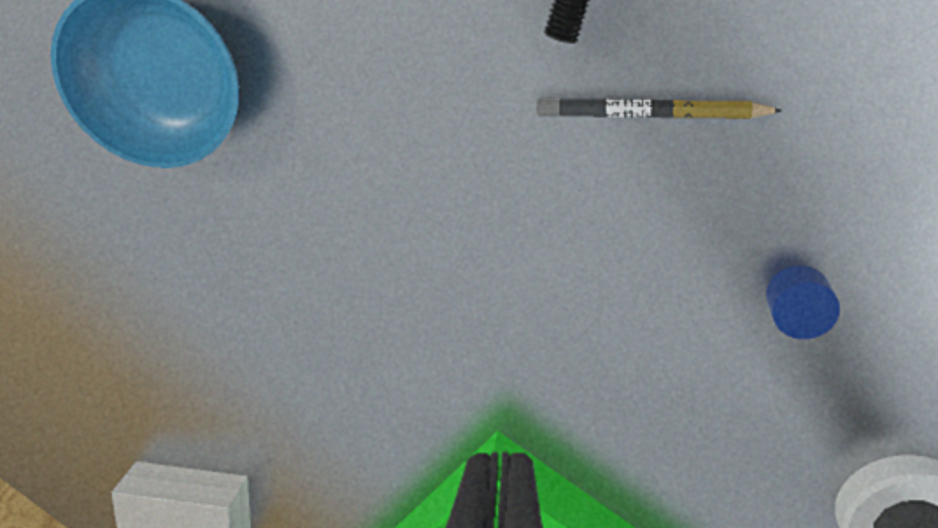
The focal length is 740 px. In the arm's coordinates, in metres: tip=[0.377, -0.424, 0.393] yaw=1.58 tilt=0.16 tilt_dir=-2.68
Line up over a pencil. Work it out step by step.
Pencil: at (651, 109)
Going straight down, the gripper lands at: (575, 62)
Error right in the picture ≈ 0.044 m
Error up in the picture ≈ -0.024 m
Picture right, in the arm's axes = (cos(yaw), sin(yaw)) = (cos(1.58), sin(1.58)) = (-0.009, 1.000)
Picture up, in the arm's axes = (-sin(yaw), cos(yaw)) = (-1.000, -0.009)
Move = error right × picture right + error up × picture up = 0.044 × (-0.009, 1.000) + (-0.024) × (-1.000, -0.009) = (0.024, 0.044) m
New position = tip + move = (0.377, -0.424) + (0.024, 0.044) = (0.401, -0.380) m
Distance to move = √(0.024² + 0.044²) = 0.050 m
Lined up to begin with (within 0.02 m)? 0.050 ≥ 0.02, so no
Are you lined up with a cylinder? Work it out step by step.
Cylinder: at (802, 302)
Going straight down, the gripper lands at: (575, 62)
Error right in the picture ≈ 0.137 m
Error up in the picture ≈ -0.140 m
Picture right, in the arm's axes = (cos(yaw), sin(yaw)) = (cos(1.58), sin(1.58)) = (-0.009, 1.000)
Picture up, in the arm's axes = (-sin(yaw), cos(yaw)) = (-1.000, -0.009)
Move = error right × picture right + error up × picture up = 0.137 × (-0.009, 1.000) + (-0.140) × (-1.000, -0.009) = (0.139, 0.138) m
New position = tip + move = (0.377, -0.424) + (0.139, 0.138) = (0.516, -0.286) m
Distance to move = √(0.139² + 0.138²) = 0.196 m
Lined up (within 0.02 m)? 0.196 ≥ 0.02, so no
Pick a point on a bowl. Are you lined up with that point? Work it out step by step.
Bowl: at (144, 76)
Going straight down, the gripper lands at: (575, 62)
Error right in the picture ≈ -0.252 m
Error up in the picture ≈ -0.011 m
Picture right, in the arm's axes = (cos(yaw), sin(yaw)) = (cos(1.58), sin(1.58)) = (-0.009, 1.000)
Picture up, in the arm's axes = (-sin(yaw), cos(yaw)) = (-1.000, -0.009)
Move = error right × picture right + error up × picture up = -0.252 × (-0.009, 1.000) + (-0.011) × (-1.000, -0.009) = (0.013, -0.252) m
New position = tip + move = (0.377, -0.424) + (0.013, -0.252) = (0.390, -0.676) m
Distance to move = √(0.013² + (-0.252)²) = 0.252 m
Lined up (within 0.02 m)? 0.252 ≥ 0.02, so no
